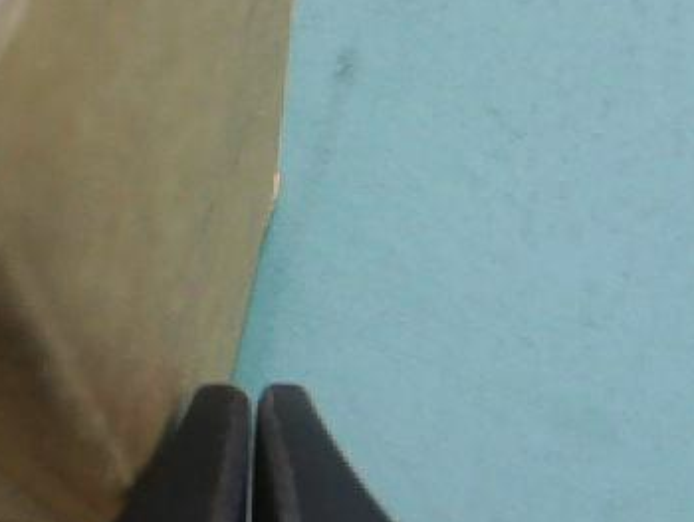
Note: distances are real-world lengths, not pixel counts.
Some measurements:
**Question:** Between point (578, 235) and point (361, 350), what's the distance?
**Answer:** ~6.1 cm.

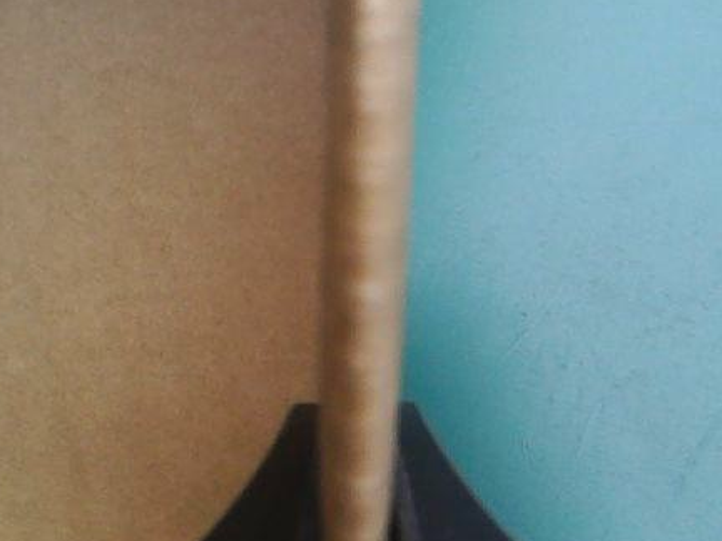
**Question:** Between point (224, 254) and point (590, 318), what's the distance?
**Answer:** ~23.3 cm.

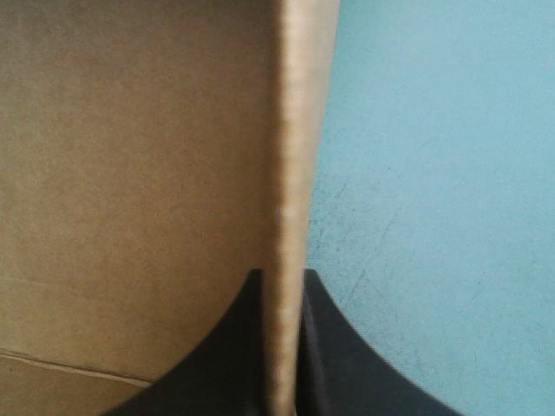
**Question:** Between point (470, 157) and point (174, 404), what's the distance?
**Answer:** ~34.8 cm.

